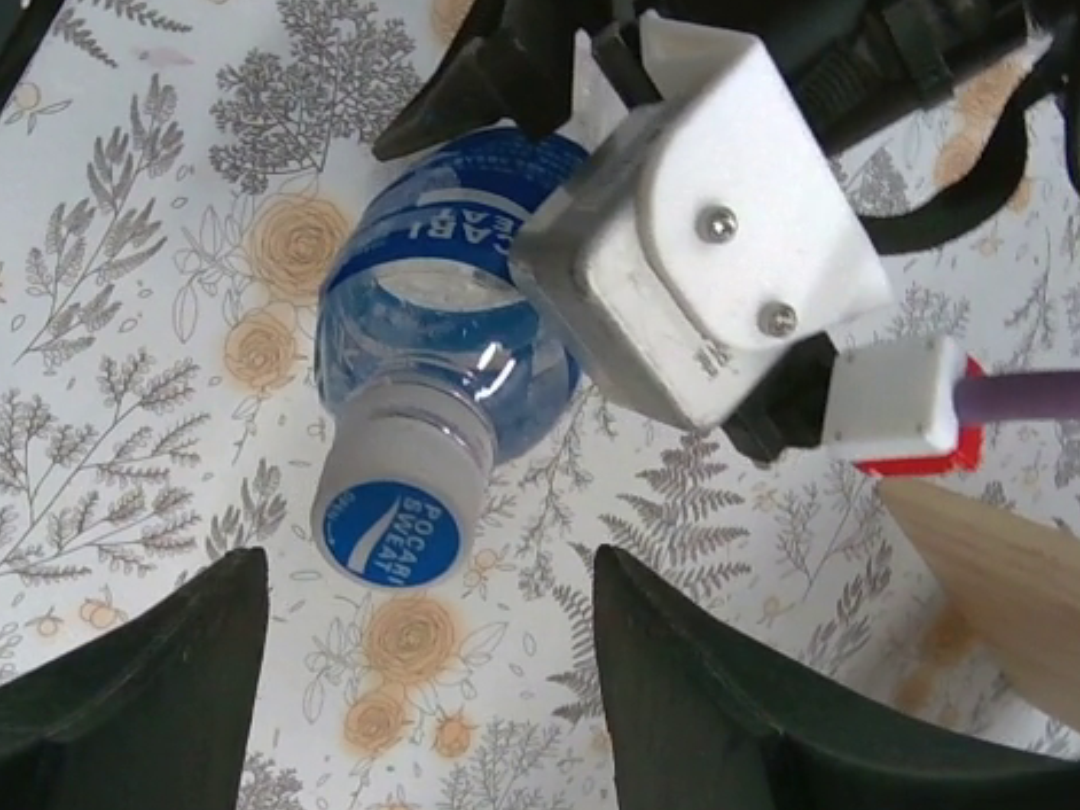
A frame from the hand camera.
The estimated width of the bottle cap is 0.028 meters.
